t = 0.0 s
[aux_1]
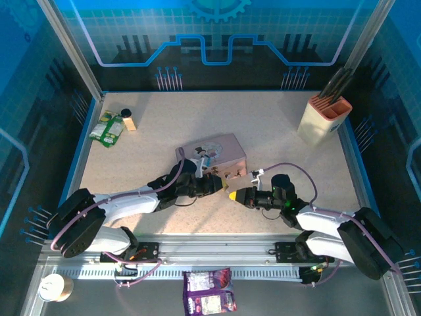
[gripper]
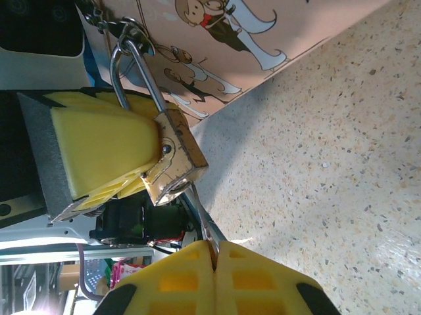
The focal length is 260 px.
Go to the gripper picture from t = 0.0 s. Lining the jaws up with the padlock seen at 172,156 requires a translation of 1.5 centimeters left and 3.4 centimeters up.
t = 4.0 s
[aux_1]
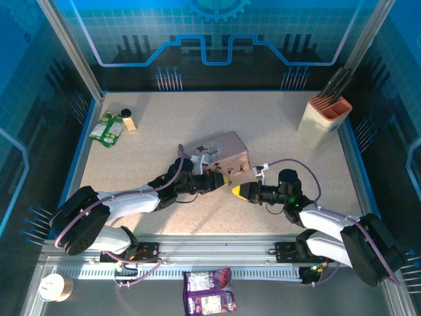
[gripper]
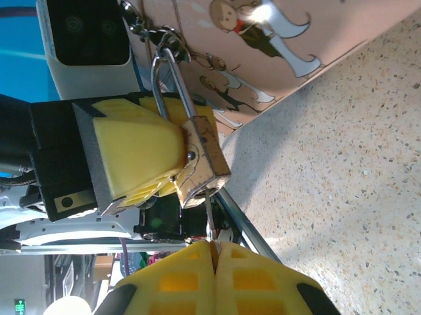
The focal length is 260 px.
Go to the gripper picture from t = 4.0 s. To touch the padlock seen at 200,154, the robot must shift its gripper 0.5 centimeters left, 3.4 centimeters up and 1.3 centimeters forward.
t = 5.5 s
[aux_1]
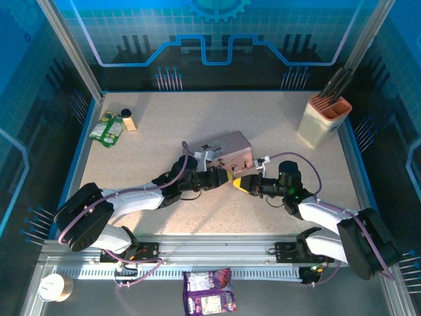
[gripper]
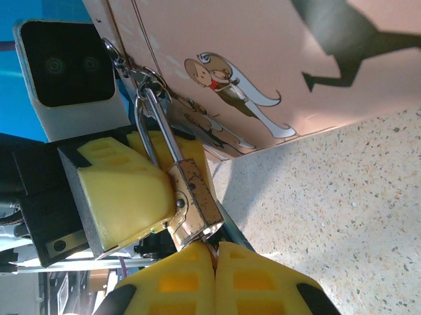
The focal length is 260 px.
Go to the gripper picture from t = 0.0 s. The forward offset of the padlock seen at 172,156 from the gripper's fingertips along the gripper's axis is 1.2 centimeters.
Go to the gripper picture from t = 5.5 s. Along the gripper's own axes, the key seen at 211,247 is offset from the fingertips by 0.1 centimeters left, 1.0 centimeters up and 0.6 centimeters back.
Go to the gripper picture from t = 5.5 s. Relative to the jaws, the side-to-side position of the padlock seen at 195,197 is 0.7 centimeters left.
